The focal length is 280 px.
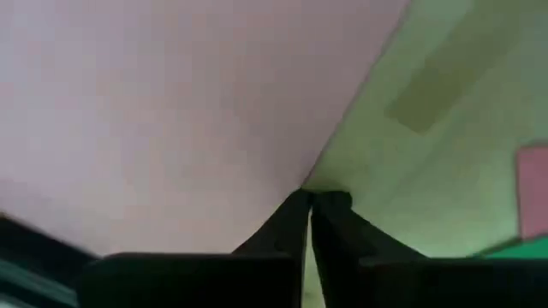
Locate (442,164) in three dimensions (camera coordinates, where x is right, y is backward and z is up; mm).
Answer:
(50, -83, -2)

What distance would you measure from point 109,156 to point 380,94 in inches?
4.09

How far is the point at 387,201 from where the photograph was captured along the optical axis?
0.097m

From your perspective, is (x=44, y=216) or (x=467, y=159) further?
(x=44, y=216)

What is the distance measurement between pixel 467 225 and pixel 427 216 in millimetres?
13

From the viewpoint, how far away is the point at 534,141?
0.240 ft

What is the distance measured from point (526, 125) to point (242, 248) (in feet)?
0.258

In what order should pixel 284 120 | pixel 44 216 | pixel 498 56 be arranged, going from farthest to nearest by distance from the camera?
pixel 44 216 > pixel 284 120 > pixel 498 56

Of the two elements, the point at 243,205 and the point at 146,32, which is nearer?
the point at 146,32

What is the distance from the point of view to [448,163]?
82mm

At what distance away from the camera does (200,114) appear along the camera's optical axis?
0.090m

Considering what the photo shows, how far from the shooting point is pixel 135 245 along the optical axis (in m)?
0.146

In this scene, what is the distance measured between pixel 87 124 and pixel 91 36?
36 mm

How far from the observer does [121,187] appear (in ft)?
0.396

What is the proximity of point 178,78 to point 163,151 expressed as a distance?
0.031 m

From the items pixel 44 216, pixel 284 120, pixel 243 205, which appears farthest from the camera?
pixel 44 216

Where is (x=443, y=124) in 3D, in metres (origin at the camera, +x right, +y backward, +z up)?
(0.046, -0.076, 0.009)

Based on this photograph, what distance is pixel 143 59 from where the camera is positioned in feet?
0.272

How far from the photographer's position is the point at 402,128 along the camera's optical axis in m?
0.079

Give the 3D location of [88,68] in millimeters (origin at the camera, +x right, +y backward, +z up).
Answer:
(-61, -89, 29)

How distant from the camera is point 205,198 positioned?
113 mm

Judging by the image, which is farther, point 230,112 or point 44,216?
point 44,216

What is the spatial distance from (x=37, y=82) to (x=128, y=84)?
0.038 metres
